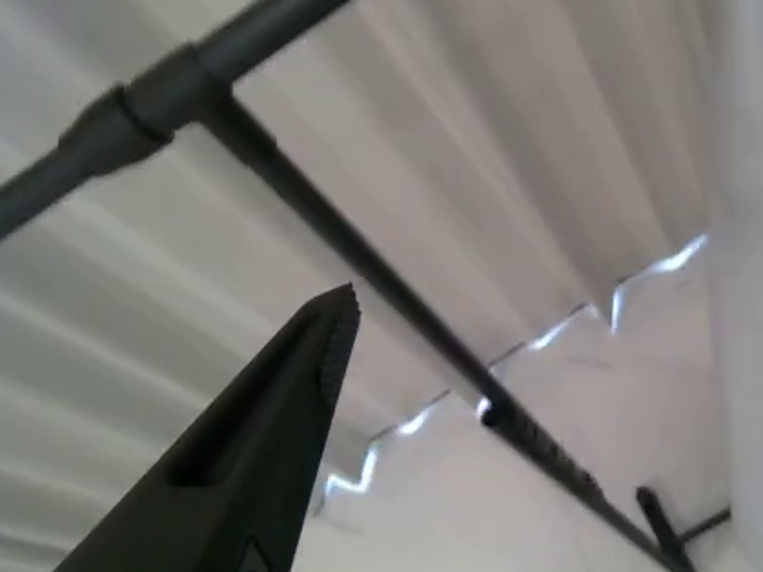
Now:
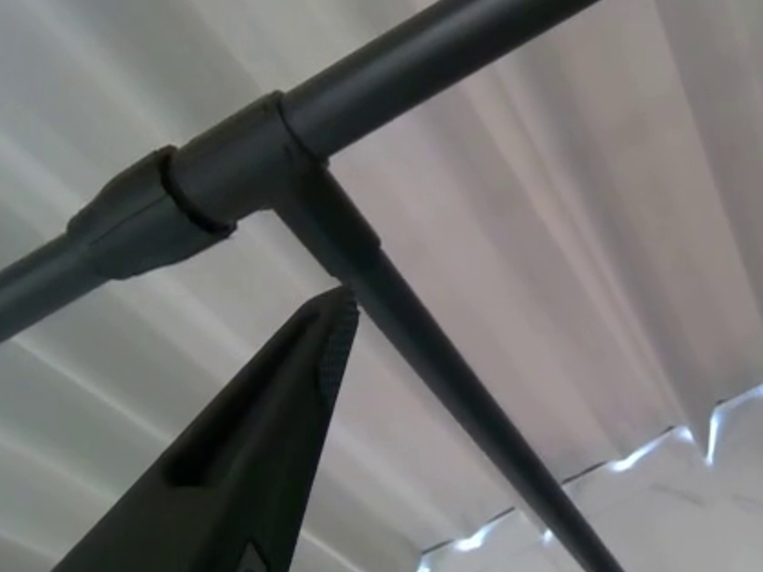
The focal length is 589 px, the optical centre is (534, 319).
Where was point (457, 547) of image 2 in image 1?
[401, 431]
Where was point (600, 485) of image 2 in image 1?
[522, 364]
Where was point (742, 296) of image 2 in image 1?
[630, 182]
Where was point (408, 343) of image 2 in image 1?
[309, 213]
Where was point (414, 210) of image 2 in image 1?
[318, 122]
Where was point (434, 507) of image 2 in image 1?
[375, 398]
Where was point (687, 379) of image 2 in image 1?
[589, 262]
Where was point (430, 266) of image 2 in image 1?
[341, 175]
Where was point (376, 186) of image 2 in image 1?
[278, 102]
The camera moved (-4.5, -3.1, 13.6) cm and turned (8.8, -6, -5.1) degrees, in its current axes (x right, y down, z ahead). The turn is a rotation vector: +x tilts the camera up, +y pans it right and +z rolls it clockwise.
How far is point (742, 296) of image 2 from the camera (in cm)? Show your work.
Match in image 1: (630, 182)
Lens distortion: small
Corrected for the turn = (630, 182) rotated by (-8.8, 6, 5.1) degrees = (700, 284)
Parallax in x = 700 - 742 = -42 px
Pixels from centre = 700 - 534 = 166 px
Depth = (focal length * move right - pixels from centre * move ahead) / parallax = (589 * (-4.5) - 166 * 13.6) / (-42) = (-2650.5 - 2257.6) / (-42) = -4908.1 / (-42) = 116.9 cm
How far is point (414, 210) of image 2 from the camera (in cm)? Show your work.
Match in image 1: (318, 122)
Lens distortion: small
Corrected for the turn = (318, 122) rotated by (-8.8, 6, 5.1) degrees = (406, 208)
Parallax in x = 406 - 414 = -8 px, too small to triangulate
Depth ≈ 93.6 cm
